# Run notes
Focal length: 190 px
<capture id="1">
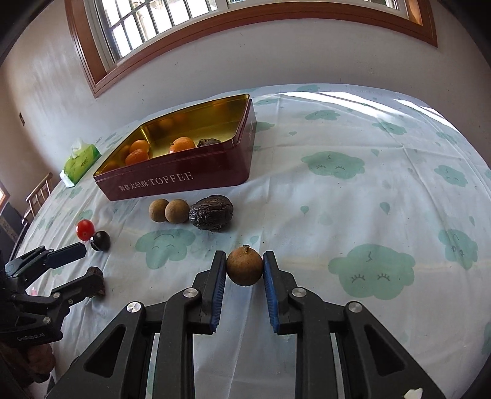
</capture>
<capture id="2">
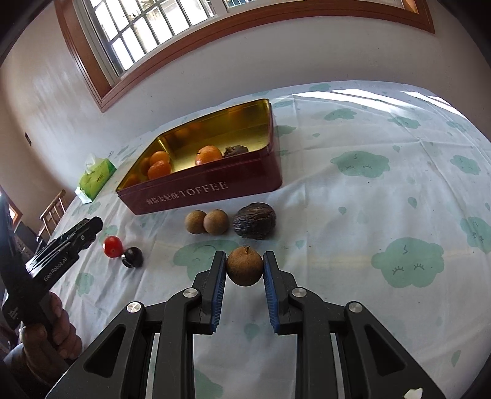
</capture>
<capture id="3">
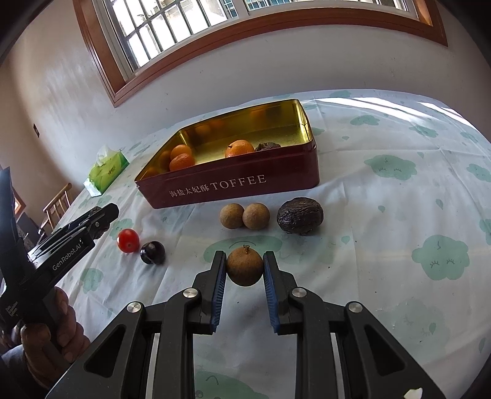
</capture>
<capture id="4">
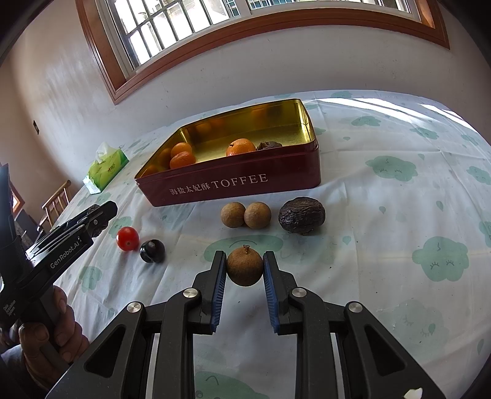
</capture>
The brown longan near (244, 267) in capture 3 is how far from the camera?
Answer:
Around 10.5 centimetres.
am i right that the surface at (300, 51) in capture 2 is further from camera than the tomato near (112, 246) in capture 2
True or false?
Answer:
true
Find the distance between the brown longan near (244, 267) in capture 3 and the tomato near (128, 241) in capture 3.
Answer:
That's roughly 16.4 centimetres.
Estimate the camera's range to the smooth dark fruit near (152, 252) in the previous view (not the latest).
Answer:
I'd say 17.0 centimetres.
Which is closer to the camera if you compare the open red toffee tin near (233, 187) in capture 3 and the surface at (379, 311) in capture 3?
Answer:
I'd say the surface at (379, 311) in capture 3.
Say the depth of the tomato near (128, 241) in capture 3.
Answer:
Depth: 19.3 centimetres.
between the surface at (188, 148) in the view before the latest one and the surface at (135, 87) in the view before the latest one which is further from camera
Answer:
The farther one is the surface at (135, 87) in the view before the latest one.
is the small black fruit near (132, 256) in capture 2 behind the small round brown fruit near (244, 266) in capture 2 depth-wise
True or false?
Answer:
true
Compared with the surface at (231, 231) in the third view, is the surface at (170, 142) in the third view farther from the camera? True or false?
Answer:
true
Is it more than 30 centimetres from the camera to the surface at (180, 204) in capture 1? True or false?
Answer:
false
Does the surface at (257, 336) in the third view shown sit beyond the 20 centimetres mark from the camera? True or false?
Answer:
false
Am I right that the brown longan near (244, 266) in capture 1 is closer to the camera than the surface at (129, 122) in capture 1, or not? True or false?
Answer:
true
